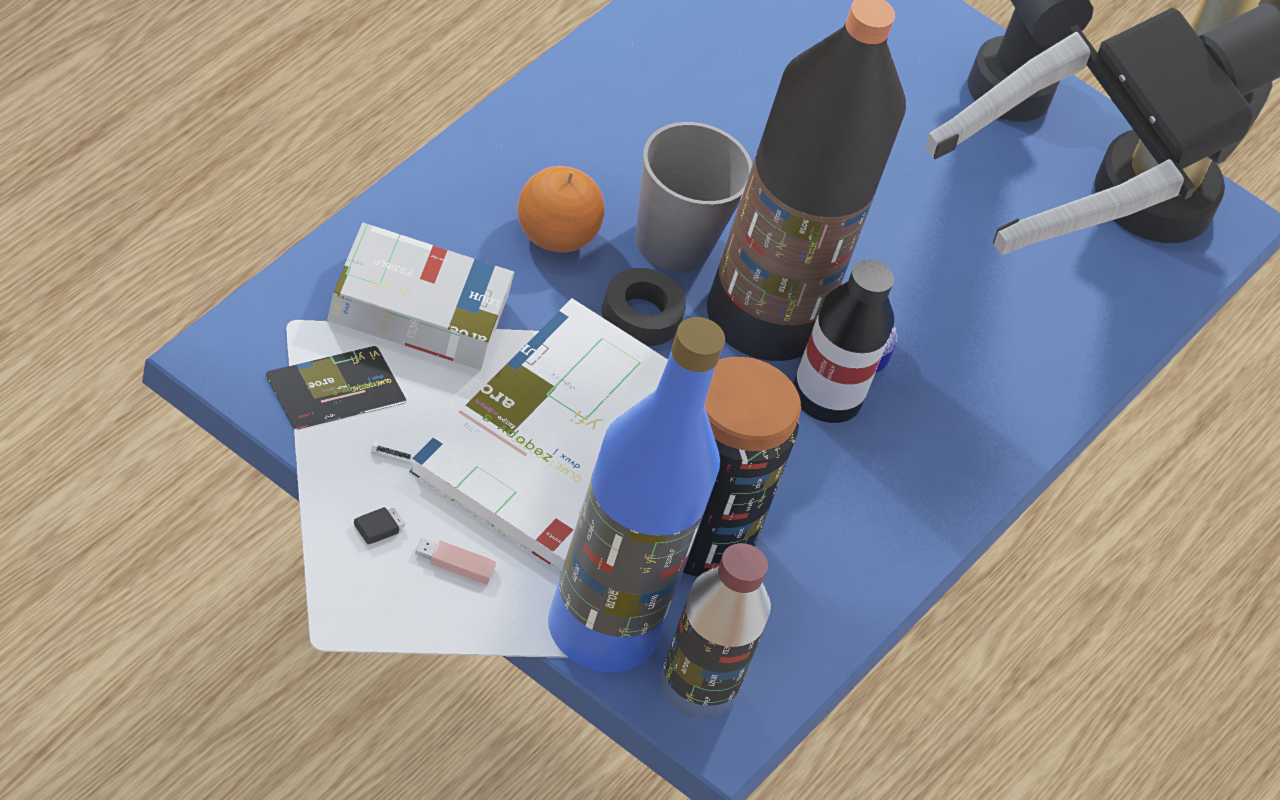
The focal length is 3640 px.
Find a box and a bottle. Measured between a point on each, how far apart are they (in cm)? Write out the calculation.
Box: at (420, 296), depth ≈ 256.2 cm
Bottle: at (846, 344), depth ≈ 254.8 cm
Gap across the image ≈ 30.1 cm
Depth gap = 256.2 - 254.8 = 1.4 cm
Distance = sqrt(gap across the image^2 + depth gap^2) = sqrt(30.1^2 + 1.4^2) = 30.1 cm
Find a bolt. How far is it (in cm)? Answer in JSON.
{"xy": [389, 450], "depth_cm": 250.0}
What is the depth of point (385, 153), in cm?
374.9
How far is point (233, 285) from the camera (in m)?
3.590
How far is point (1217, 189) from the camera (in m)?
2.801
